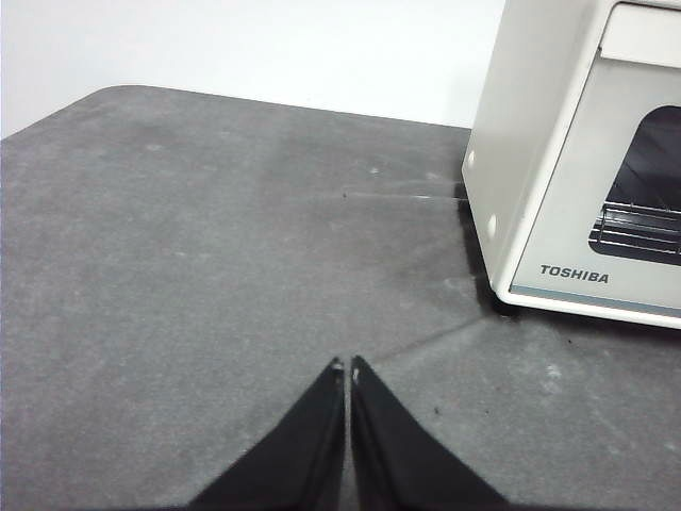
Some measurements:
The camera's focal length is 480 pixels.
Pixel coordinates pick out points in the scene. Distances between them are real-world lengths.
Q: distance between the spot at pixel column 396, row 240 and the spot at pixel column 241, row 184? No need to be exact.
164 millimeters.

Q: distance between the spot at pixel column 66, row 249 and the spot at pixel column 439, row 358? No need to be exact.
271 millimeters.

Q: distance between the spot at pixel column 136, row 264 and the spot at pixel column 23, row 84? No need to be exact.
525 millimeters.

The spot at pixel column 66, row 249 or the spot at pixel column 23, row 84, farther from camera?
The spot at pixel column 23, row 84.

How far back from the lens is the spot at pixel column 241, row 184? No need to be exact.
463 millimeters.

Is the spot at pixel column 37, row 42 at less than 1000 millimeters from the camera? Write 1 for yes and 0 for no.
1

